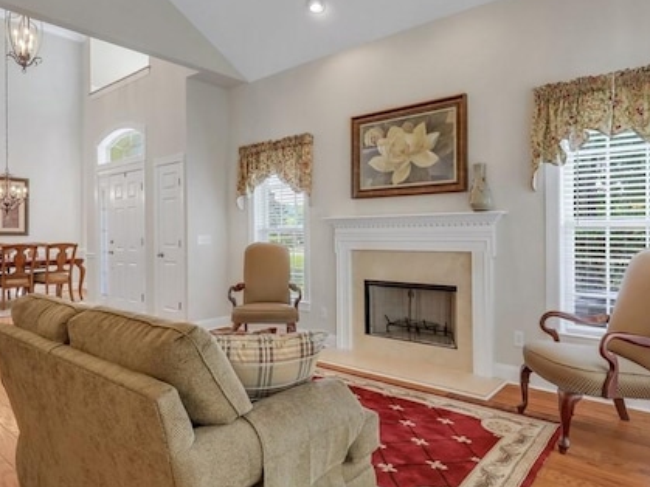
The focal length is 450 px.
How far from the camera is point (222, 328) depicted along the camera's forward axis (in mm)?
5625

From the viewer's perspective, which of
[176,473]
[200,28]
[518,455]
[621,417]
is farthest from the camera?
[200,28]

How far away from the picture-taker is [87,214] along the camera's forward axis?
7608 mm

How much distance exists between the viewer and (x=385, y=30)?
4316 mm

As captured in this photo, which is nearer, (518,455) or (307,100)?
(518,455)

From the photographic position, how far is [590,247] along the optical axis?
11.5ft

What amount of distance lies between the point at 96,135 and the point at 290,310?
517cm

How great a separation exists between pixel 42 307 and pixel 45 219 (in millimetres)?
7858

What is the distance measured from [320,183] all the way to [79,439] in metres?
3.77

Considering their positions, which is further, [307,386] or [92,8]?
[92,8]

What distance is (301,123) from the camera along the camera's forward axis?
5023 mm

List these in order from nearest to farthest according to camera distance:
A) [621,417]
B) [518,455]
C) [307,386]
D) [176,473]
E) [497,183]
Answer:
[176,473] → [307,386] → [518,455] → [621,417] → [497,183]

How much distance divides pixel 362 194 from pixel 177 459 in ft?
12.0

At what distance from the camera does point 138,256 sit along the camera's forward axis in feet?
21.2

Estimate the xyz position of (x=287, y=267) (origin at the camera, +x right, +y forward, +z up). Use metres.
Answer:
(-0.42, 4.86, -0.26)

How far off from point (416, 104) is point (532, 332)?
7.20ft

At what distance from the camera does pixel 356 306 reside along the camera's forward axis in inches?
183

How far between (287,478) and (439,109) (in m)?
3.51

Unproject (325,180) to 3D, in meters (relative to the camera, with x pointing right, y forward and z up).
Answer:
(-0.02, 4.86, 0.68)

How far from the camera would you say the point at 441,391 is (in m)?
3.53

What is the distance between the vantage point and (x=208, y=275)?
222 inches

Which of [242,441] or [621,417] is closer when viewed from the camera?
[242,441]

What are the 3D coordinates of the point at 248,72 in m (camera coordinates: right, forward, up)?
(-0.93, 5.31, 2.07)
